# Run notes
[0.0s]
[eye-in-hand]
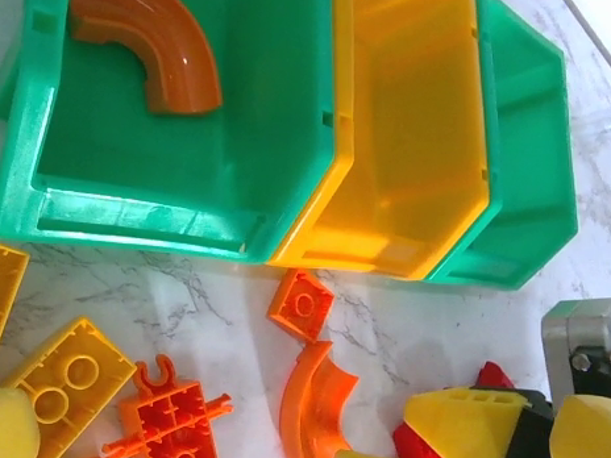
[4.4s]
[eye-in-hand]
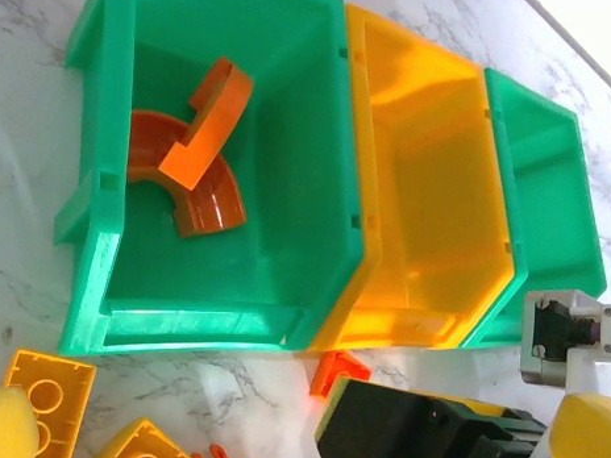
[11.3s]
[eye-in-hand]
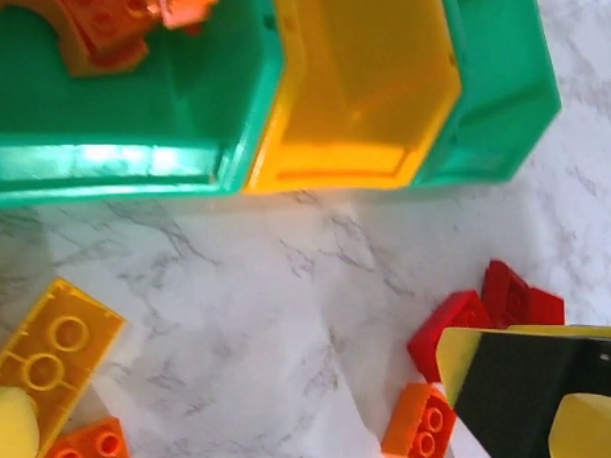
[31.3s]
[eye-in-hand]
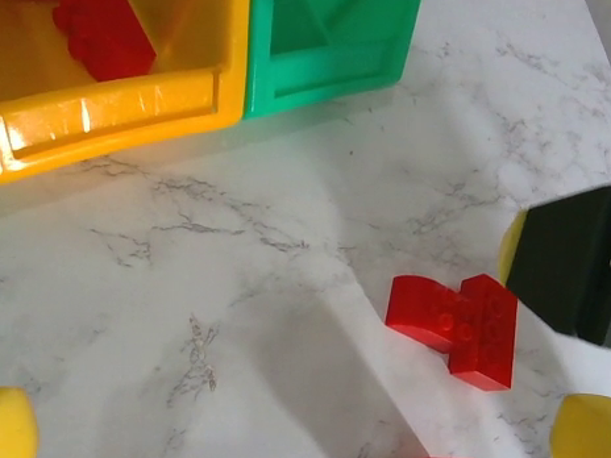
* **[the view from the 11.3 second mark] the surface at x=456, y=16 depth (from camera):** 0.293 meters
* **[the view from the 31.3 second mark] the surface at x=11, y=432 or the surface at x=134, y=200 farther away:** The surface at x=134, y=200
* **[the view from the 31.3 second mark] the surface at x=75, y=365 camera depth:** 0.203 meters
